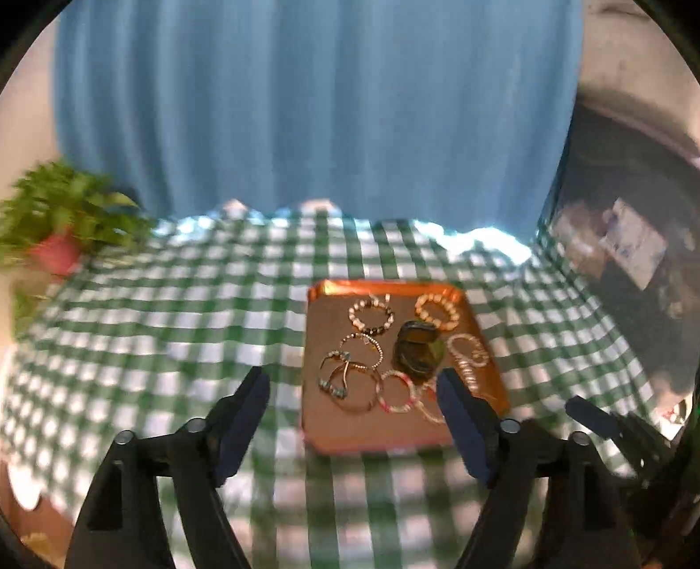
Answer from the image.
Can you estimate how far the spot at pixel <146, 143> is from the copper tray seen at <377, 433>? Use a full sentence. The Euclidean distance from the copper tray seen at <377, 433> to the spot at pixel <146, 143> measures 0.676 m.
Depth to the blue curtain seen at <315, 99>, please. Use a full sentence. The blue curtain seen at <315, 99> appears at a camera distance of 0.434 m.
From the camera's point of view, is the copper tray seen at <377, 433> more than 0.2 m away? Yes.
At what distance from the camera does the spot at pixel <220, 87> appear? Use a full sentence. In this image, the depth of the spot at pixel <220, 87> is roughly 0.387 m.
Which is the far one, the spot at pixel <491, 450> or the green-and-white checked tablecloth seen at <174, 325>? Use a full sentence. Between the green-and-white checked tablecloth seen at <174, 325> and the spot at pixel <491, 450>, the one that lies farther from the camera is the green-and-white checked tablecloth seen at <174, 325>.
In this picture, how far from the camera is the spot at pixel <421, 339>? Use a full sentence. The distance between the lens and the spot at pixel <421, 339> is 0.330 m.
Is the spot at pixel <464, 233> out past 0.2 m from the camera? Yes.
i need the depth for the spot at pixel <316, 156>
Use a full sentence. The distance from the camera to the spot at pixel <316, 156> comes out to 0.522 m.
